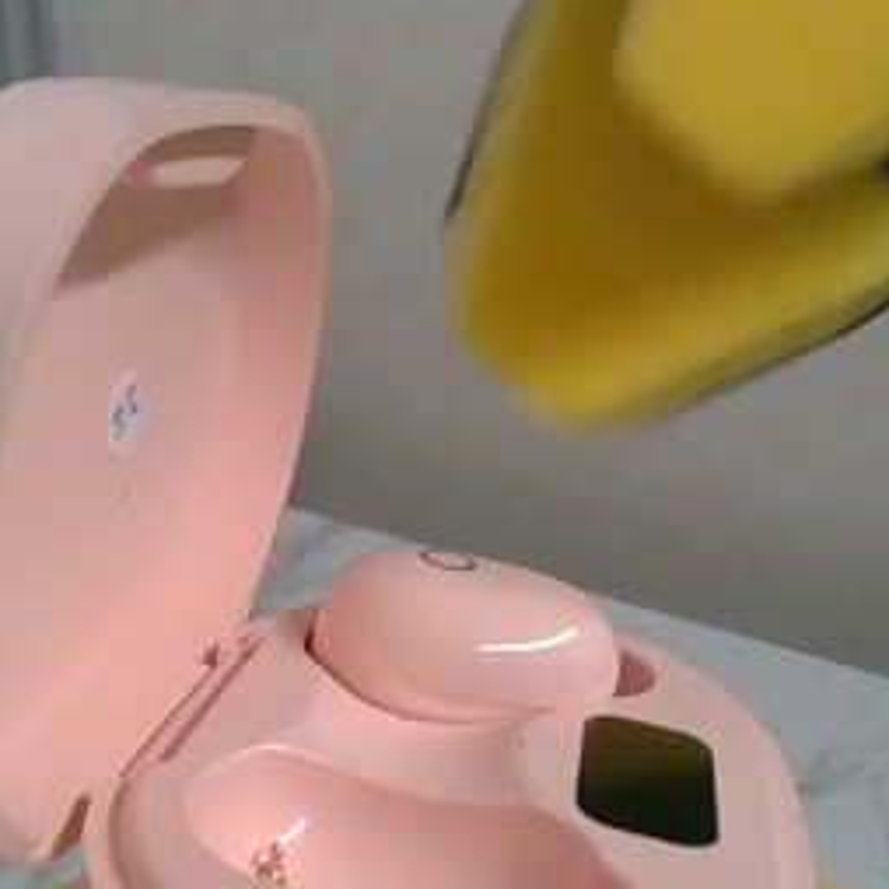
**Question:** If a person has spotted the lid, is looking leftward in the picture the right advice for finding the peach-pink earbud @ (439, 638)?
**Answer:** no

**Question:** If you're looking at the peach-pink earbud @ (439, 638) in the image and want to look at the lid next, which way do you shift your gaze, left or right?
**Answer:** left

**Question:** If the picture were flipped upside down, would the lid be above the peach-pink earbud @ (439, 638)?
**Answer:** no

**Question:** A scan reads the image's pixels row by row starting from the bottom. Which does it reach first, the lid or the peach-pink earbud @ (439, 638)?
**Answer:** the peach-pink earbud

